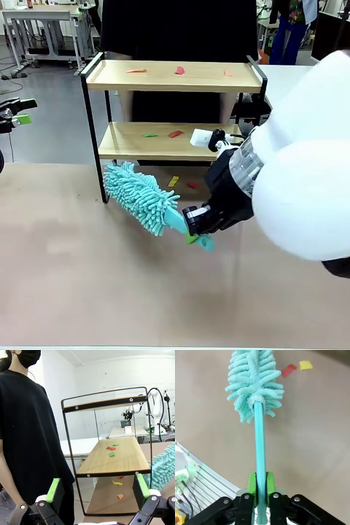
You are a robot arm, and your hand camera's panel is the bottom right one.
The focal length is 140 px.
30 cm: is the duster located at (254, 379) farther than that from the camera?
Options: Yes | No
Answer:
No
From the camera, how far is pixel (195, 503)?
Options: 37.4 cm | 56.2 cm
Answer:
56.2 cm
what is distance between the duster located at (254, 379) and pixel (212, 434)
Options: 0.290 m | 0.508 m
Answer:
0.290 m
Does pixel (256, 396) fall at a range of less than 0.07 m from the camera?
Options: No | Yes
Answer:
No
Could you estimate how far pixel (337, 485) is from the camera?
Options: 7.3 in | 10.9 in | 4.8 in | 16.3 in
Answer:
10.9 in
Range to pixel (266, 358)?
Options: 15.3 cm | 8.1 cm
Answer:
15.3 cm
